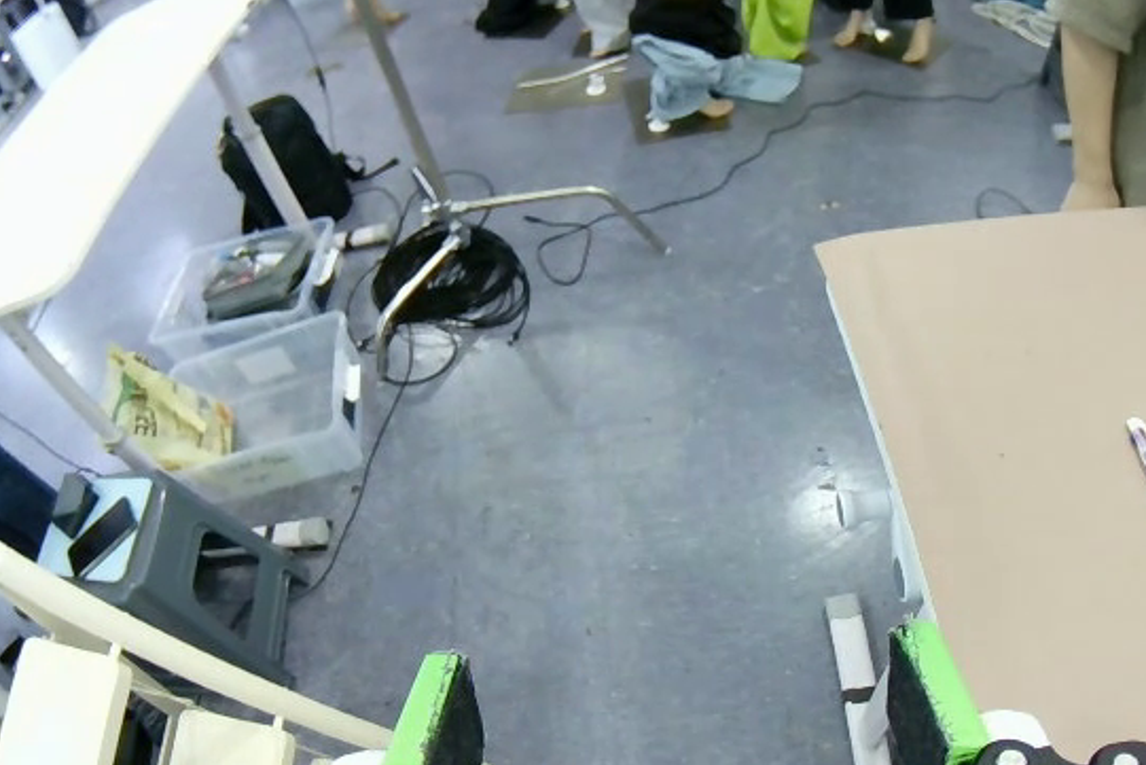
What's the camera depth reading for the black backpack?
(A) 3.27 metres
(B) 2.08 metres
(B)
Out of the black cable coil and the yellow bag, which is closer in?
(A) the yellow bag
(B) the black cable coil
(A)
